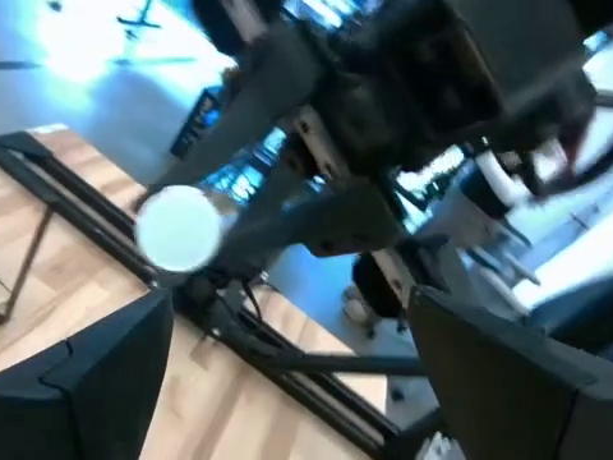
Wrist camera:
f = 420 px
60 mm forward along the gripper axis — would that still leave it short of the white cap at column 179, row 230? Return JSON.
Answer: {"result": false}
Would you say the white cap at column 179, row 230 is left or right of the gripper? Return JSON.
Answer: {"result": "left"}
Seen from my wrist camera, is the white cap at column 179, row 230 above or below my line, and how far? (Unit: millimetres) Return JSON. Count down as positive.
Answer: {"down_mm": -12}
